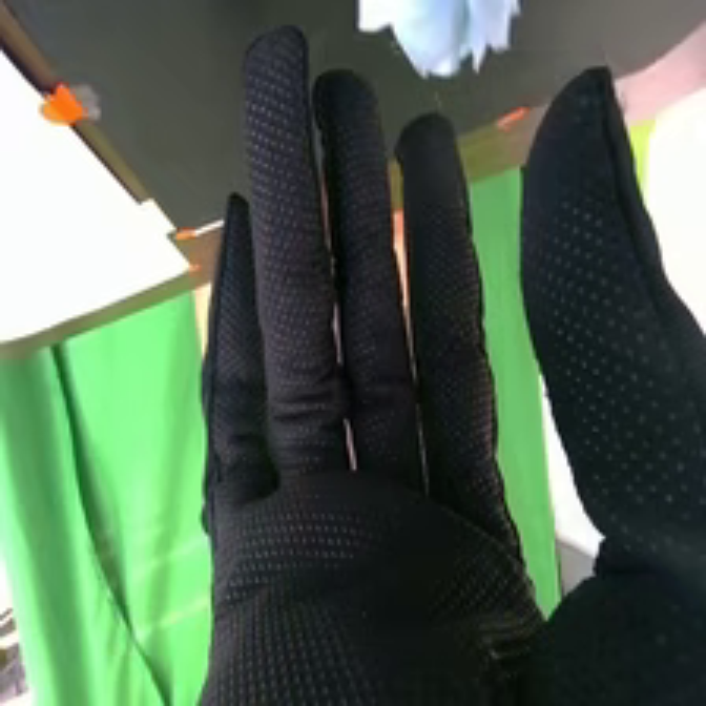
**Question:** camera to the spot at [212, 171] longer than camera to the spot at [354, 45]?
[A] Yes
[B] No
**Answer:** A

**Question:** camera to the spot at [140, 143] longer than camera to the spot at [96, 74]?
[A] No
[B] Yes
**Answer:** B

**Question:** camera to the spot at [256, 33] longer than camera to the spot at [537, 74]?
[A] Yes
[B] No
**Answer:** B

**Question:** How far from the camera would you say the spot at [316, 36] is?
[A] 81 mm
[B] 132 mm
[C] 50 mm
**Answer:** B

